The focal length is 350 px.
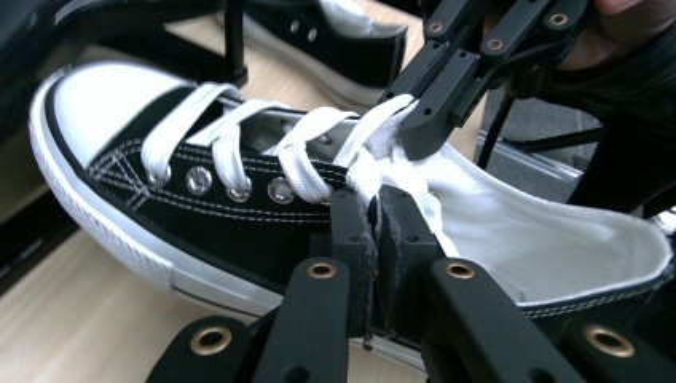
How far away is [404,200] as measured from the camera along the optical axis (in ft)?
0.319

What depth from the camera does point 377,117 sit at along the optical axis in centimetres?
12.5

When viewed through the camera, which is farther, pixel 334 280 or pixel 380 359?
pixel 380 359

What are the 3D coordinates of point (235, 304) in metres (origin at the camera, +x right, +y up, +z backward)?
(-0.034, -0.037, -0.114)

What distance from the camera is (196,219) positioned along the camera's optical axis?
0.117m

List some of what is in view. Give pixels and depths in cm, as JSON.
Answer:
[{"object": "white shoelace", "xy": [362, 171], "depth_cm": 11.0}]

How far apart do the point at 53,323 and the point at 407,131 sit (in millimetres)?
213

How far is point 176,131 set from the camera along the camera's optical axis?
4.81 inches

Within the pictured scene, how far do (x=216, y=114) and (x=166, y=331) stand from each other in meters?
0.130

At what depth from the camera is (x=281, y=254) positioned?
0.117m

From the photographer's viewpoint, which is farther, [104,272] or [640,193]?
[640,193]

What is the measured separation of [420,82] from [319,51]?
8.54 inches

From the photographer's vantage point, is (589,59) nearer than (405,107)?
No

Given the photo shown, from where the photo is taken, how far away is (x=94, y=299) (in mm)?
199

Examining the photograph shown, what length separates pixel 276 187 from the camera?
0.377 ft

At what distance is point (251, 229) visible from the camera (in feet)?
0.384

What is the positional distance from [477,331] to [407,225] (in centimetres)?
3.3

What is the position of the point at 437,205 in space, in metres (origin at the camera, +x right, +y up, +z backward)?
(0.037, -0.005, -0.130)
